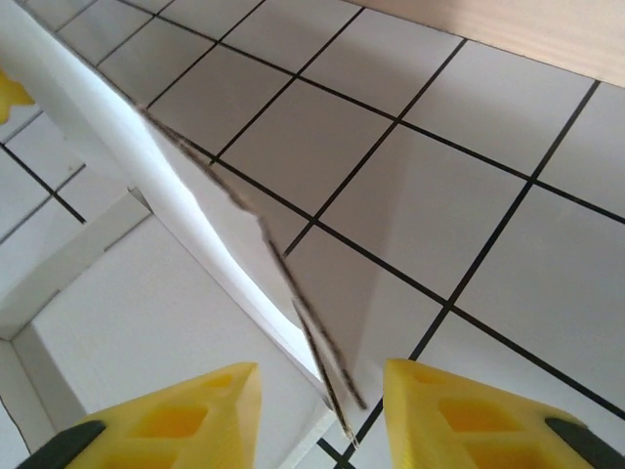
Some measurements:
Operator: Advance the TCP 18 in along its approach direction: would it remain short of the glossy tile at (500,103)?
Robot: no
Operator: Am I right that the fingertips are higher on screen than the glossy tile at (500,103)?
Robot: No.
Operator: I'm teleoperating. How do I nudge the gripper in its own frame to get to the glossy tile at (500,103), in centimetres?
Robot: 13.2 cm right; 3.7 cm up; 22.0 cm forward.
